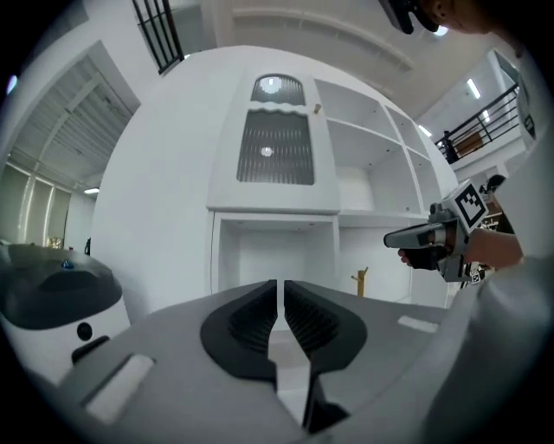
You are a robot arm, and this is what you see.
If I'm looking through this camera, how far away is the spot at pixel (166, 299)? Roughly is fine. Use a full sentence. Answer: The camera sees the spot at pixel (166, 299) at a depth of 17in.
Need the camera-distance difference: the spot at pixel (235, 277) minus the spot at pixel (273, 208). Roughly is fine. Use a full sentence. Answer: Along the depth axis, the spot at pixel (235, 277) lies beyond the spot at pixel (273, 208) by 5in.
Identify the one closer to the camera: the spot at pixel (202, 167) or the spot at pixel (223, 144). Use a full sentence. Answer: Weighing the spot at pixel (202, 167) against the spot at pixel (223, 144) for camera distance, the nearer is the spot at pixel (223, 144).
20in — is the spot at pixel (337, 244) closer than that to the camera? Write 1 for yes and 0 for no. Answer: 1
